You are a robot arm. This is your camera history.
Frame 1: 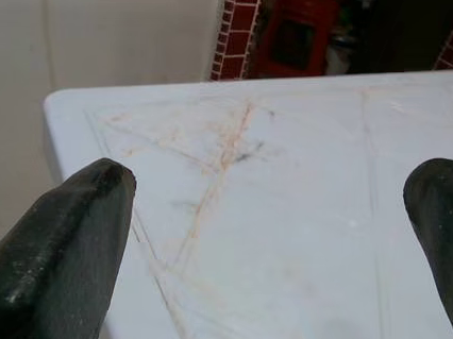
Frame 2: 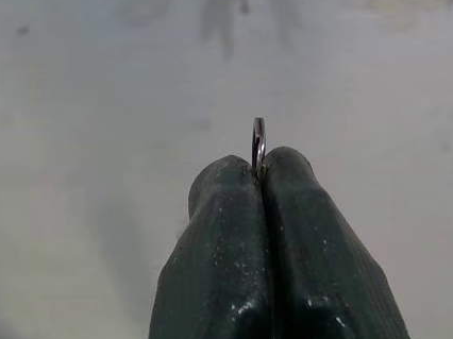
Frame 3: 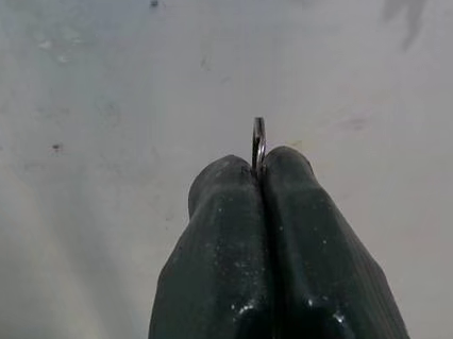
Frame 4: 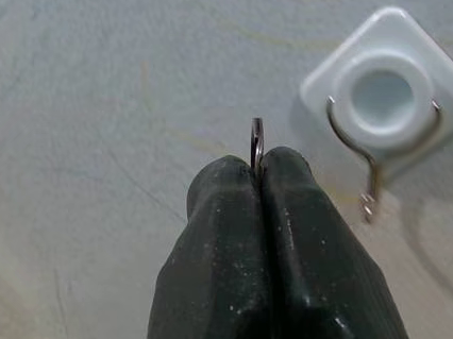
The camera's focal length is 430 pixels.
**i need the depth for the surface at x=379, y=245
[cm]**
14.9 cm

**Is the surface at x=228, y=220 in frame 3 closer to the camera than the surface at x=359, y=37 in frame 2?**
yes

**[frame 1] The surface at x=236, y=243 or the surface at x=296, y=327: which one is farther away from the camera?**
the surface at x=236, y=243

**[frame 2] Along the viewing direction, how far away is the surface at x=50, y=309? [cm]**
89.8 cm

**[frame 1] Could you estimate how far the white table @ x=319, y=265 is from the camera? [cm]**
25.6 cm

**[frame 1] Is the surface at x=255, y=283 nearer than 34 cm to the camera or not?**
yes

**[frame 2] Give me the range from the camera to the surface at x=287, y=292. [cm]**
6.1 cm

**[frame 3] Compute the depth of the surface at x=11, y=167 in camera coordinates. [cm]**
65.2 cm

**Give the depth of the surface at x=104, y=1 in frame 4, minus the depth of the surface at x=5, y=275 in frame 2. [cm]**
-70.4 cm

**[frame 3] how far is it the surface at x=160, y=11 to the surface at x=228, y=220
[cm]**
45.4 cm

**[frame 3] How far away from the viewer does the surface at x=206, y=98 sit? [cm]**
52.0 cm

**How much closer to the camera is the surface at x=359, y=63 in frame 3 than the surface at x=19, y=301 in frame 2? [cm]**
44.5 cm

